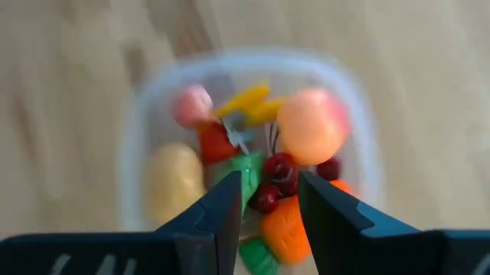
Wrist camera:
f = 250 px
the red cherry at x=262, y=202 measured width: 1.8 centimeters
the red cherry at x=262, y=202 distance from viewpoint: 17.0 centimeters
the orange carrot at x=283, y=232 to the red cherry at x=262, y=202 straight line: 2.3 centimeters
